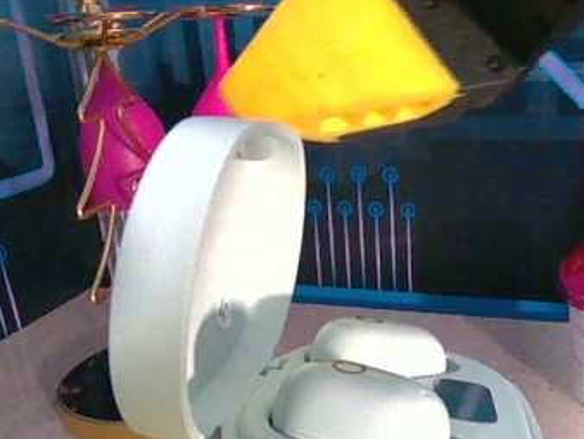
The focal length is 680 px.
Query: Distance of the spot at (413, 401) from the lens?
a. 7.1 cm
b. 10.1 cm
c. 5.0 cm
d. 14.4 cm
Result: a
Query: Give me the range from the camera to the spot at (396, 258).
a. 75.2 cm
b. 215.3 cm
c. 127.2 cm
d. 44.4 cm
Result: a
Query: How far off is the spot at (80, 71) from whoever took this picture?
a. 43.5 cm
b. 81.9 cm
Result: b
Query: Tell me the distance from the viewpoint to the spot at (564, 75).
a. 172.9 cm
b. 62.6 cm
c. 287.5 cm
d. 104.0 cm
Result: b
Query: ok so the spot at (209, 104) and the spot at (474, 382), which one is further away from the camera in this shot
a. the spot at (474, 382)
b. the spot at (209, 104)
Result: b
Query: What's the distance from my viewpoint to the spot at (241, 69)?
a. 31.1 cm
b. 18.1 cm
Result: b
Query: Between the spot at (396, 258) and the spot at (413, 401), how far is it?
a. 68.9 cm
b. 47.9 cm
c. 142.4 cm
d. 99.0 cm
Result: a
